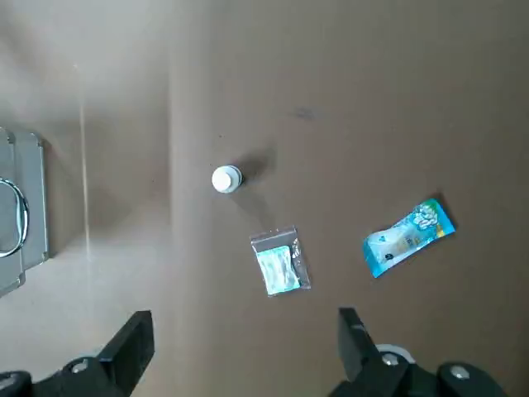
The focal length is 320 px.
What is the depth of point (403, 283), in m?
0.621
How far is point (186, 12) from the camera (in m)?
0.569
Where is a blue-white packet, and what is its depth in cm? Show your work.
Pixel: (386, 247)
Opposite edges: (366, 259), (445, 213)
Apparent span = sqrt((445 - 366)^2 + (259 - 213)^2) = 91 px
Physical span: about 16.6 cm
Depth = focal length * physical span / apparent span = 320 * 16.6 / 91 = 58.4 cm
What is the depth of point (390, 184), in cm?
59.8
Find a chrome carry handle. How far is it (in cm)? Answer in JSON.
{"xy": [22, 211], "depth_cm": 55.6}
